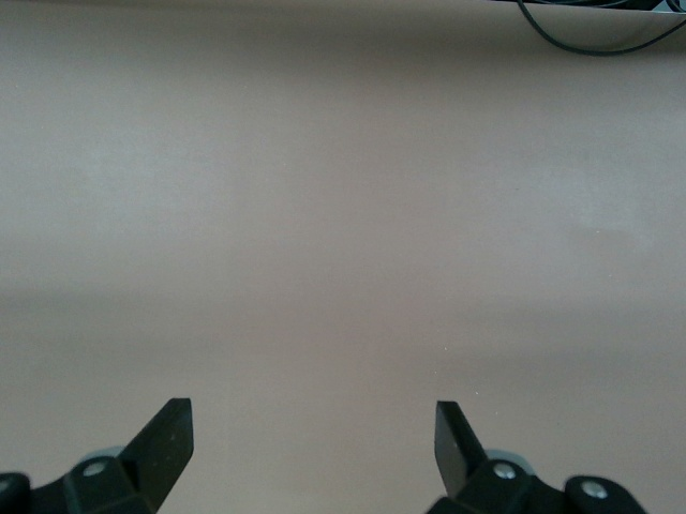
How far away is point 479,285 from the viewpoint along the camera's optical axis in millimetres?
569

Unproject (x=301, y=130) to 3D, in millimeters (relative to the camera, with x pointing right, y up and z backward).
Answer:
(-59, 172, -554)

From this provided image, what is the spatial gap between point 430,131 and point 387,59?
110mm

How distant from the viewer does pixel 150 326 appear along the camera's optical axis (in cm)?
57.4

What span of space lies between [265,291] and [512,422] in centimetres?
39.4

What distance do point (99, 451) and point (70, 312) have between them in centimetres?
20.4

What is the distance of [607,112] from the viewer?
552 mm

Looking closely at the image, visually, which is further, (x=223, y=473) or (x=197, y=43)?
(x=223, y=473)

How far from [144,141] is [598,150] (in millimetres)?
613

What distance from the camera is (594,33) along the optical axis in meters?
0.54

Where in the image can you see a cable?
(604,53)

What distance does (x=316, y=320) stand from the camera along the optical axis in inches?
22.52

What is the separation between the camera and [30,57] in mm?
546

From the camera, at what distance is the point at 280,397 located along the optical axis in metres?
0.58

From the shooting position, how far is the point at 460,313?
57.1cm

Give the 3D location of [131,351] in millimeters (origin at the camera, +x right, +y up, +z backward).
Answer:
(-300, -130, -576)

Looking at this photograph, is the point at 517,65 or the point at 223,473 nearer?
the point at 517,65
